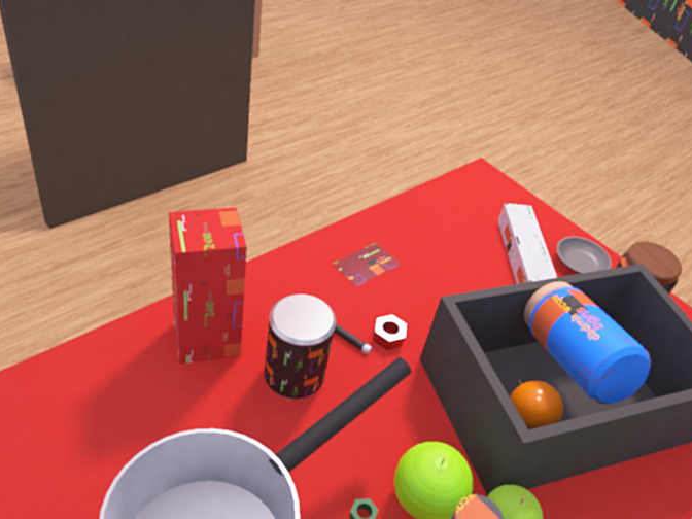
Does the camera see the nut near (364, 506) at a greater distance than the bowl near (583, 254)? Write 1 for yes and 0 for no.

0

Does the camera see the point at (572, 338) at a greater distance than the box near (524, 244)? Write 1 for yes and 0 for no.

0

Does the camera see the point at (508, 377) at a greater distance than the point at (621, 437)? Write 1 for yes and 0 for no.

1

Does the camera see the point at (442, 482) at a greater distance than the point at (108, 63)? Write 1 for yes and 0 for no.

0

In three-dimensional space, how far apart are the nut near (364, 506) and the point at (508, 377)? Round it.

0.27 meters

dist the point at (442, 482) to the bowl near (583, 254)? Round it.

0.54 meters

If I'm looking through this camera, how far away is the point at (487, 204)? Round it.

1.14 meters

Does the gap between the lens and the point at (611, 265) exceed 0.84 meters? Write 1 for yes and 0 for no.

1

